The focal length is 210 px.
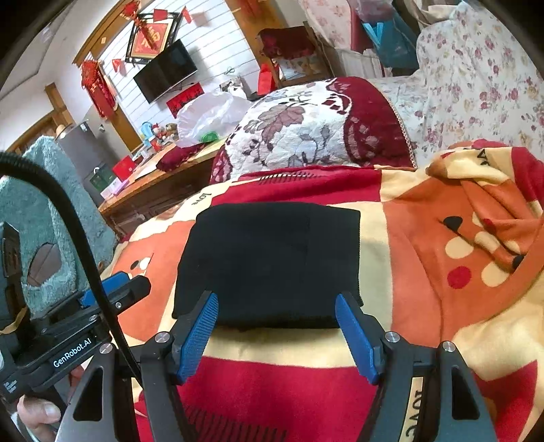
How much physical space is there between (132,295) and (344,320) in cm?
15.8

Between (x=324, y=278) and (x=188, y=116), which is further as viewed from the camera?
(x=188, y=116)

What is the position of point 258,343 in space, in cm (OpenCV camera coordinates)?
(-1.7, 11.3, 21.3)

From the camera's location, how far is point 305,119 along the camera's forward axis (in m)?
0.43

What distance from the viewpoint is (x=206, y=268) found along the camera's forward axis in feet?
0.75

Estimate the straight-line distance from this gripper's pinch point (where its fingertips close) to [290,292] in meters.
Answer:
0.06

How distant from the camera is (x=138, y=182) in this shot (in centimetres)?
101.6

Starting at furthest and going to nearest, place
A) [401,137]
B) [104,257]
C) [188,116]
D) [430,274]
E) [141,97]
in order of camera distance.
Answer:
[141,97] > [188,116] > [104,257] > [401,137] > [430,274]

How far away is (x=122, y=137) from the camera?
205.4cm

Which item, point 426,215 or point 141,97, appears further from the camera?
point 141,97

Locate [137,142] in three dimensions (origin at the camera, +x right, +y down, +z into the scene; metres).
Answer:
(-1.829, -1.325, 2.140)

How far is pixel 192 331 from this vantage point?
8.3 cm

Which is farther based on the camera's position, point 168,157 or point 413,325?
point 168,157

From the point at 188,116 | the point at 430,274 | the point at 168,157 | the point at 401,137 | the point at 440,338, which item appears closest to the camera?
the point at 440,338

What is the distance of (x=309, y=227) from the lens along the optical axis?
0.691 ft

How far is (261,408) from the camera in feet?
0.53

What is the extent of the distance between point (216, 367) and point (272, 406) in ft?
0.27

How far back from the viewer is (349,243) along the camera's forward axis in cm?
18.9

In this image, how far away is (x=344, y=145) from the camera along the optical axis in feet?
1.31

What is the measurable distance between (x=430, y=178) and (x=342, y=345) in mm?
257

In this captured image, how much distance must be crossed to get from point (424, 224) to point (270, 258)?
22.0 cm

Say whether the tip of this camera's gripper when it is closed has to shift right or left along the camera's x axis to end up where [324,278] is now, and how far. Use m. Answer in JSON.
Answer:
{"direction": "right", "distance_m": 0.044}

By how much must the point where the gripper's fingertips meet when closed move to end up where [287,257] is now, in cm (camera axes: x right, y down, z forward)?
(1.2, -2.1, 7.8)

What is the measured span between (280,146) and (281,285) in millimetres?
372

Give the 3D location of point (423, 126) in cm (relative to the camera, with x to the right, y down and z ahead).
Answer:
(34.0, -26.1, 33.0)

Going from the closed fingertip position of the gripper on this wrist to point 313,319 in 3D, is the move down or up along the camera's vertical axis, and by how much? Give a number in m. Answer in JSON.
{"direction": "down", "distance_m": 0.029}

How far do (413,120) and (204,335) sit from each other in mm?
540
